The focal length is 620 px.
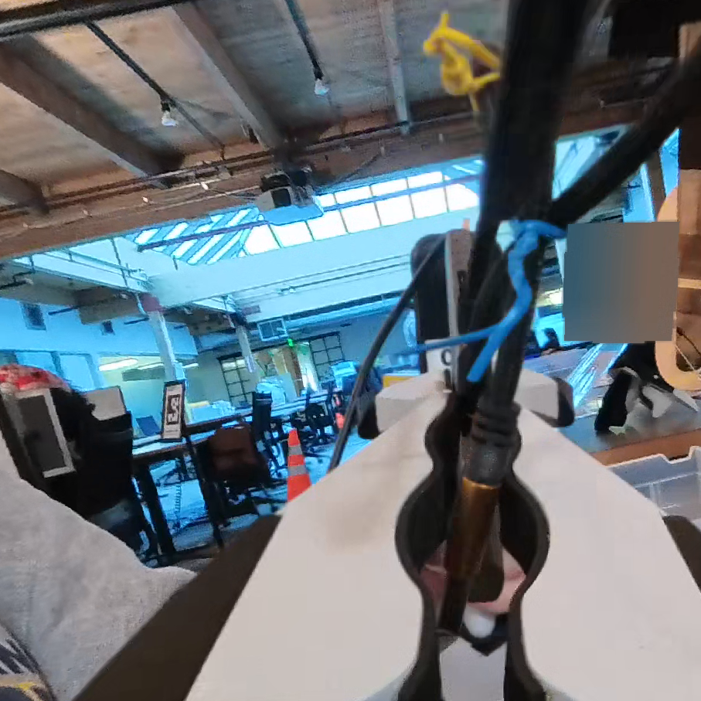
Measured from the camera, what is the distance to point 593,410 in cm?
107.9

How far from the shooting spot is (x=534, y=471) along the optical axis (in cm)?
10.0

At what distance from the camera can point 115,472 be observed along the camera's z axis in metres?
2.848

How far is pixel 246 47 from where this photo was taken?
17.001 ft

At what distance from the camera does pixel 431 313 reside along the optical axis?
0.312 m

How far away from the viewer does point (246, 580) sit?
0.085 metres
